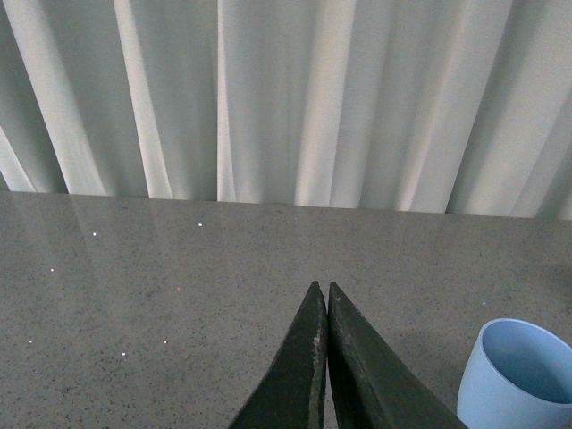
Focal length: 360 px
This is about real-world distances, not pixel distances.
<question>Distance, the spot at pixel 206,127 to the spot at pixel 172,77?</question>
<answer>102 mm.</answer>
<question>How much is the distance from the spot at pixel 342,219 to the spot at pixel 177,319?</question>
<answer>339 mm.</answer>
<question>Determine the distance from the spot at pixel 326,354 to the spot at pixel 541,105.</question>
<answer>632 mm.</answer>
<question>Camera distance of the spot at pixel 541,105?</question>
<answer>543 mm.</answer>
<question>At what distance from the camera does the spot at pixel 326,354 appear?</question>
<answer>85 mm.</answer>
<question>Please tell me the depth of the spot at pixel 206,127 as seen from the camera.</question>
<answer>631 mm.</answer>
